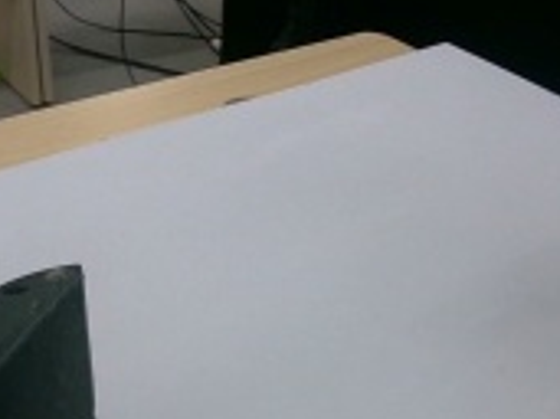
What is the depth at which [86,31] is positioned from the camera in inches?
84.91

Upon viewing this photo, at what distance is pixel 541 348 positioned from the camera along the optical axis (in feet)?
1.253

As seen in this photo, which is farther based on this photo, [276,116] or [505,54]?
[505,54]

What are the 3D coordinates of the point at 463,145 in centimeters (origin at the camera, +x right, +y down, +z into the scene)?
(14.4, -4.9, 55.7)

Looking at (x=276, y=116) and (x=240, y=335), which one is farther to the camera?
(x=276, y=116)

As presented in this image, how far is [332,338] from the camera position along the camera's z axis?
37.2 cm

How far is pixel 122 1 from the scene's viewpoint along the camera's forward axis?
231.1 cm

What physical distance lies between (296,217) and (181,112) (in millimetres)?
179

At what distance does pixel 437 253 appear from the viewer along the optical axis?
441mm

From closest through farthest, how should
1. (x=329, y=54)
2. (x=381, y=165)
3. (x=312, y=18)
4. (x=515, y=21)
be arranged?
1. (x=381, y=165)
2. (x=329, y=54)
3. (x=515, y=21)
4. (x=312, y=18)

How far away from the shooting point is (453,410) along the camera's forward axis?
340 millimetres

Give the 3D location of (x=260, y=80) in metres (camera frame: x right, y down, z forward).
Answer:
(-0.017, -0.115, 0.649)

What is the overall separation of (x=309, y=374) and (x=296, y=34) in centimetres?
125.8

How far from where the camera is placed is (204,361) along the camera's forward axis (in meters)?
0.350

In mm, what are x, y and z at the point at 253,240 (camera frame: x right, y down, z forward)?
(-15, 19, 432)

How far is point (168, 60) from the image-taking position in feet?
6.689

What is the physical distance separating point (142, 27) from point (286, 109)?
1753mm

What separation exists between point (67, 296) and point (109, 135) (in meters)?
0.470

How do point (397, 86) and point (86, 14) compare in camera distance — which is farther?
point (86, 14)

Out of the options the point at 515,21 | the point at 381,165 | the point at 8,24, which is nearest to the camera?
the point at 381,165

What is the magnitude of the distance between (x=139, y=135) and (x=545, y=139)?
1.061 ft

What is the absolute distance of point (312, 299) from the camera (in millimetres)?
396

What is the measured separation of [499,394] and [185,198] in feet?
0.743
